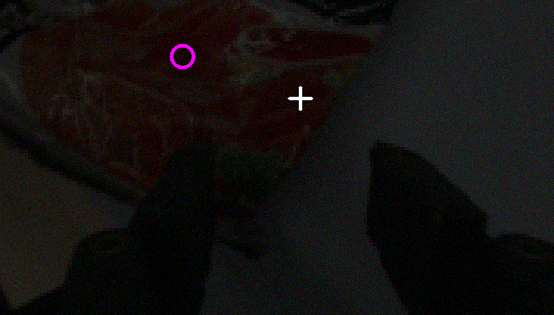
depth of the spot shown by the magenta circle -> approx. 15.2 cm
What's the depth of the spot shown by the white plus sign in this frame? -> approx. 14.1 cm
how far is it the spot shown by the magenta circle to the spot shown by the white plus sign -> approx. 4.8 cm
